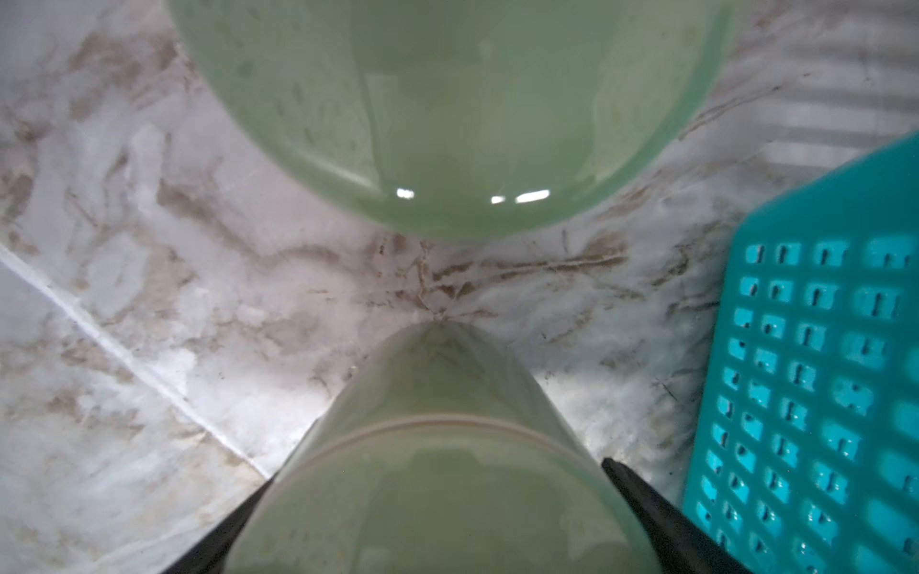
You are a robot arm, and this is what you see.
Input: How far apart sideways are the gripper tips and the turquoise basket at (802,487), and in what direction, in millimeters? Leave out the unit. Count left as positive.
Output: -96
